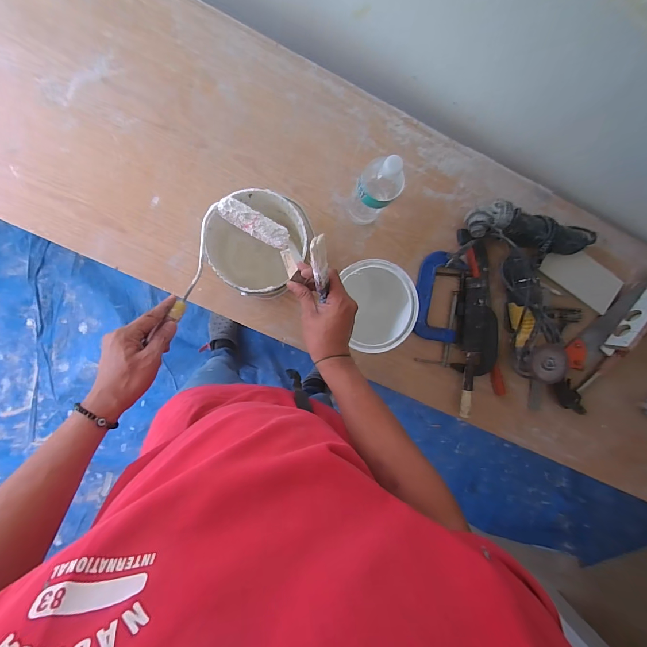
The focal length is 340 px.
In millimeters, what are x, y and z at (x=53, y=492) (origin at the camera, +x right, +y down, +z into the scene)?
(-285, 178, 358)

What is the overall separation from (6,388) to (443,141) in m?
1.753

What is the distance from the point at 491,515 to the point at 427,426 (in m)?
0.596

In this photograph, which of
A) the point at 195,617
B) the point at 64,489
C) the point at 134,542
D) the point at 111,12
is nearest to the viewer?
the point at 195,617

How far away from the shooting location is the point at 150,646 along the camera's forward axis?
165mm

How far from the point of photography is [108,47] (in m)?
0.708

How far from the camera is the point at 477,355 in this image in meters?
0.828

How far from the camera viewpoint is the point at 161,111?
2.416 feet

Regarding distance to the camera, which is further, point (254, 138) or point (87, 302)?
point (87, 302)

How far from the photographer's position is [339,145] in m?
0.775

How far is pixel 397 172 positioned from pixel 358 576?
1.748ft

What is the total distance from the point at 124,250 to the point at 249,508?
704mm

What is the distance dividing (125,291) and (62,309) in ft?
0.846

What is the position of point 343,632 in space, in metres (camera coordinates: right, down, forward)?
(0.011, 0.172, 0.188)

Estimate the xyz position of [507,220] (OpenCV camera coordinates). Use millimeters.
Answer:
(406, -226, 747)

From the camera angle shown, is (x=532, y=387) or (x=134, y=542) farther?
(x=532, y=387)

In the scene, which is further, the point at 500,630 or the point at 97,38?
the point at 97,38

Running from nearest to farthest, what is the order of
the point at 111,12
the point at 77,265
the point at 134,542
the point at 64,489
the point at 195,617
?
the point at 195,617
the point at 134,542
the point at 64,489
the point at 111,12
the point at 77,265

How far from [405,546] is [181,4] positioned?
1.036 metres

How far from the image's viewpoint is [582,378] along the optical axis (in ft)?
2.788

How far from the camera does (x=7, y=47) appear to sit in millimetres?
697

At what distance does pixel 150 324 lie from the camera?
0.462 meters

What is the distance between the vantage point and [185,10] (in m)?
0.723
